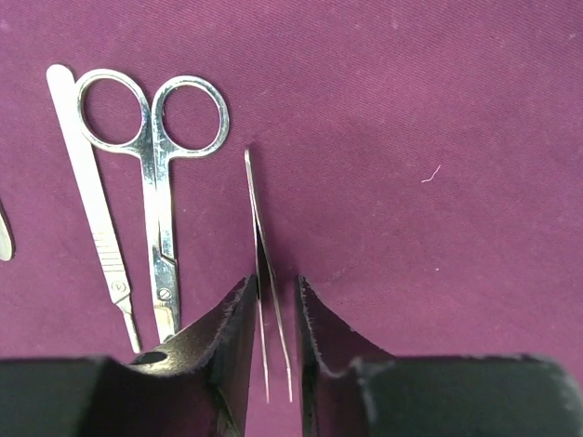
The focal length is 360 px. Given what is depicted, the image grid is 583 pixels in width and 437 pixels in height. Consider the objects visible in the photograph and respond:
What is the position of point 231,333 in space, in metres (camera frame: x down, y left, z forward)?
(0.028, 0.015, 0.089)

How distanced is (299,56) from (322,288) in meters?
0.092

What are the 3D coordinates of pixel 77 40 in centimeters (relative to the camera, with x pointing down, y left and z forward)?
(-5.8, 6.9, 11.8)

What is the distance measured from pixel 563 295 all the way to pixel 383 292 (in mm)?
80

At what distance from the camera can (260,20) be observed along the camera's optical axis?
11.4 centimetres

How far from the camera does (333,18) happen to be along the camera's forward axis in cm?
11.3

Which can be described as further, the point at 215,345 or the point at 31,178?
the point at 31,178

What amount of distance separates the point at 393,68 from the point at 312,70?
27 mm

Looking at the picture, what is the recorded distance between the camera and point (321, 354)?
73 mm

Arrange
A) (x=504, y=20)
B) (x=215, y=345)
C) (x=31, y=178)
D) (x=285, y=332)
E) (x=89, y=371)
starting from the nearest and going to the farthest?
(x=89, y=371)
(x=215, y=345)
(x=504, y=20)
(x=31, y=178)
(x=285, y=332)

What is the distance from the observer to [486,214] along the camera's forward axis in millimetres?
140

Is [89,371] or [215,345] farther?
[215,345]

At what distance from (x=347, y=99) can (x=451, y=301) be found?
99 mm

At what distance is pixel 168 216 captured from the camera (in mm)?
142

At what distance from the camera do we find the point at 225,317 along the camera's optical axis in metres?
0.099

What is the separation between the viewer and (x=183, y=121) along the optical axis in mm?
128

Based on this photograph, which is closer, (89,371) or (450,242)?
(89,371)

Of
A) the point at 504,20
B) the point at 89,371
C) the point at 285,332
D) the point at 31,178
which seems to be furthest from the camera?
the point at 285,332

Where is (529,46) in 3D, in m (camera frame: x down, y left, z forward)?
(-0.056, -0.077, 0.115)

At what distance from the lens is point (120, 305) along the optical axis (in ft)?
0.527

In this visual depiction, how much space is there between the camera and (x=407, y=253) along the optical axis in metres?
0.148

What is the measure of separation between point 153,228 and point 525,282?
158 mm

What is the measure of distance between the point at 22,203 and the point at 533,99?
192 mm
